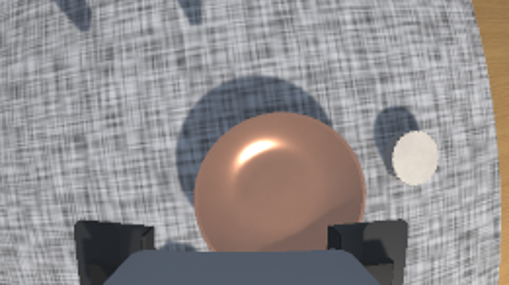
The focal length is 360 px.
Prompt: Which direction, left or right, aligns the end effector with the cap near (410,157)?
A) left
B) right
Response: B

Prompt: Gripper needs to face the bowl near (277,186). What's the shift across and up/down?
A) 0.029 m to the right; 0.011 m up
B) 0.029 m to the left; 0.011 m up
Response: A

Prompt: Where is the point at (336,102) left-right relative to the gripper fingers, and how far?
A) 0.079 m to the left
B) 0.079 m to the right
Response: B

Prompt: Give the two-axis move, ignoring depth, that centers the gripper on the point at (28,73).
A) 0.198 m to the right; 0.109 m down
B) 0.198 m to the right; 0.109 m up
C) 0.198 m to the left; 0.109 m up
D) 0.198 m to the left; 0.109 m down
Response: C

